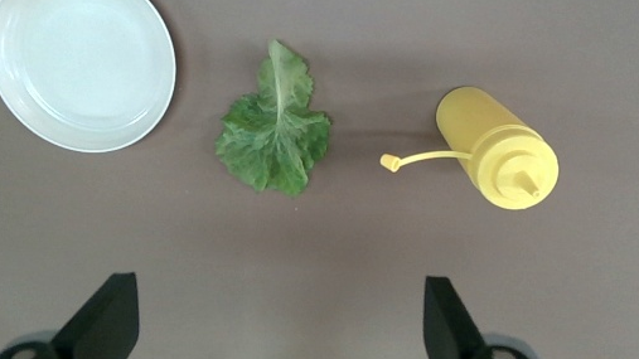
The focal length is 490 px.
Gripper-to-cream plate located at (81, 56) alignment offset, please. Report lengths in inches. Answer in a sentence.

To center the cream plate located at (81, 56) on the tool axis, the gripper moves 9.5 inches to the left and 3.0 inches up.

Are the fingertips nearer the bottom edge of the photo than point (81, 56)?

Yes.

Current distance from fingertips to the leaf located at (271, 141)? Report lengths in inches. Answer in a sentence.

The straight-line distance between the gripper tips and the leaf located at (271, 141) is 14.3 inches.

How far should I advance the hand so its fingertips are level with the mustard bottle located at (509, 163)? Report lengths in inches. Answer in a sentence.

Along the gripper's pointing direction, the mustard bottle located at (509, 163) lies ahead of the fingertips by 7.7 inches.

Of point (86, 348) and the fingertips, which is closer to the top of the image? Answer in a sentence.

The fingertips are closer to the top edge than point (86, 348).

